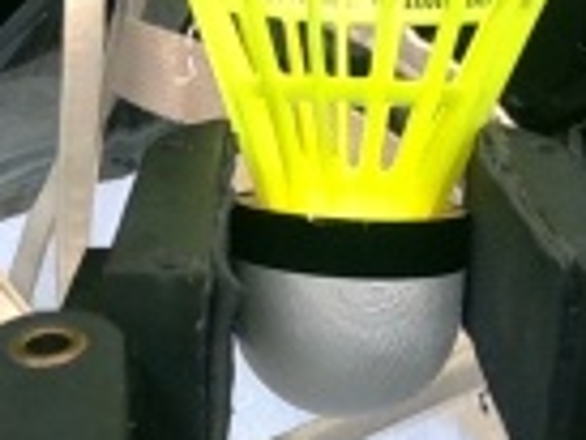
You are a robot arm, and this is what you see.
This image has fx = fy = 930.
Input: What's the depth of pixel <562, 407> in this frame? [meters]
Output: 0.077 m
Input: How do pixel <27, 416> and pixel <421, 190> compare, which is closer to the camera?
Output: pixel <27, 416>
Input: Please report the distance between the lens and pixel <156, 271>. [meters]
Output: 0.074 m
Input: Can you tell if pixel <66, 360> is closer to the camera than pixel <91, 91>? Yes or no?
Output: yes
